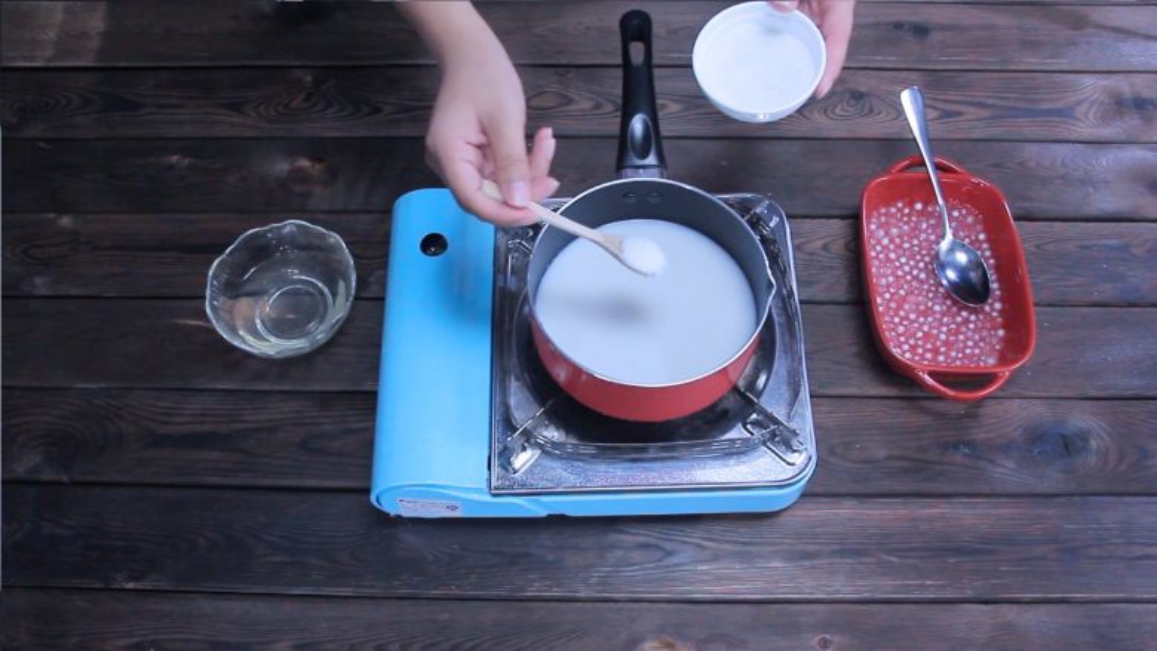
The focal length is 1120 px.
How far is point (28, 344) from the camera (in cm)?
95.0
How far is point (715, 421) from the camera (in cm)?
79.7
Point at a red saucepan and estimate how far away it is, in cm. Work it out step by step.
Pixel: (662, 206)
Endpoints: (638, 11), (656, 420)
Apparent size = √((656 − 638)² + (420 − 11)²) = 409 px
Physical size ≈ 28.7 cm
Distance from the camera = focal length × physical size ÷ apparent size = 1120 × 28.7 ÷ 409 = 78.6 cm
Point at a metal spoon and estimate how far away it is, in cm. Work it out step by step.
Pixel: (950, 248)
Endpoints: (907, 88), (972, 304)
Apparent size = √((972 − 907)² + (304 − 88)²) = 226 px
Physical size ≈ 18.4 cm
Distance from the camera = focal length × physical size ÷ apparent size = 1120 × 18.4 ÷ 226 = 91.2 cm
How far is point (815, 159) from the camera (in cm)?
98.0
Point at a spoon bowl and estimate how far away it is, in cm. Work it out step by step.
Pixel: (961, 272)
Endpoints: (942, 239), (982, 304)
Apparent size = √((982 − 942)² + (304 − 239)²) = 76 px
Physical size ≈ 6.2 cm
Distance from the camera = focal length × physical size ÷ apparent size = 1120 × 6.2 ÷ 76 = 91.4 cm
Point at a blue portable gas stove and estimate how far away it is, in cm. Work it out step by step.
Pixel: (531, 426)
Endpoints: (384, 355), (812, 448)
Apparent size = √((812 − 384)² + (448 − 355)²) = 438 px
Physical size ≈ 31.5 cm
Distance from the camera = focal length × physical size ÷ apparent size = 1120 × 31.5 ÷ 438 = 80.5 cm
